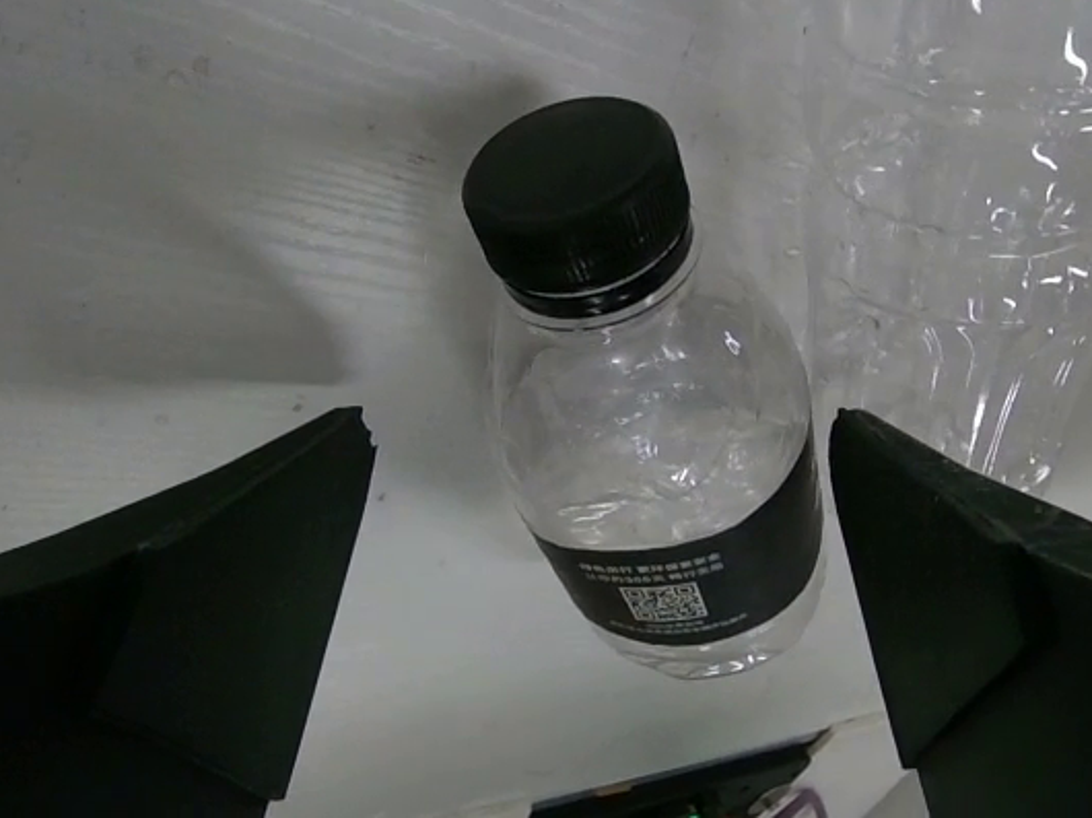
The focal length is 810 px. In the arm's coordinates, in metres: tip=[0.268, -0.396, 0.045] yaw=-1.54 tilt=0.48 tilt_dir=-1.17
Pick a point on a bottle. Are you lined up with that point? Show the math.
Bottle: at (656, 452)
Going straight down, the gripper lands at: (596, 423)
Error right in the image ≈ 0.003 m
Error up in the image ≈ 0.007 m (as if seen from straight overhead; perspective puts the point's pixel below the landing spot)
Image right, in the arm's axes = (cos(yaw), sin(yaw)) = (cos(-1.54), sin(-1.54)) = (0.031, -1.000)
Image up, in the arm's axes = (-sin(yaw), cos(yaw)) = (1.000, 0.031)
Move = error right × image right + error up × image up = 0.003 × (0.031, -1.000) + 0.007 × (1.000, 0.031) = (0.007, -0.003) m
Goal = tip + move = (0.268, -0.396) + (0.007, -0.003) = (0.275, -0.399) m
Length of the move = √(0.007² + (-0.003)²) = 0.008 m
Lined up (within 0.02 m)? 0.008 < 0.02, so yes
